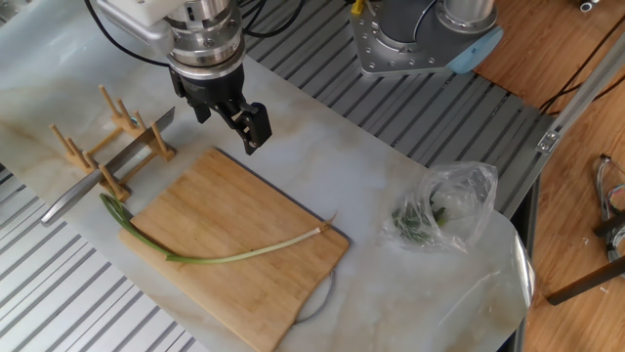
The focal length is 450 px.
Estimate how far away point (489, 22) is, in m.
0.825
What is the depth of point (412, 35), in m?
0.938
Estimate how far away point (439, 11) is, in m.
0.846
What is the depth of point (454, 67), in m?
0.895
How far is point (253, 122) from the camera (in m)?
0.545
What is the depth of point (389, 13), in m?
0.952
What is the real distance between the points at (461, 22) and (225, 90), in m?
0.509
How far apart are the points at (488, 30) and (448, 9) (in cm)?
8.8
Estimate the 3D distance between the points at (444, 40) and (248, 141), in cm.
48.7
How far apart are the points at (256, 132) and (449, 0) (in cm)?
47.5
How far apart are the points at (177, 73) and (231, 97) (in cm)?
9.5
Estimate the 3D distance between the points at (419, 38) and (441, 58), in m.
0.063
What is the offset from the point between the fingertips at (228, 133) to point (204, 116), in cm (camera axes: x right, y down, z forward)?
-3.5, -2.5, 0.7
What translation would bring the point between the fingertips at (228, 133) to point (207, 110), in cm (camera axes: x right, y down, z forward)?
-3.0, -3.4, 0.4
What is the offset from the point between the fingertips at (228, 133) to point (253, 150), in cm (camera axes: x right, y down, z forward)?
4.1, 2.6, -3.3
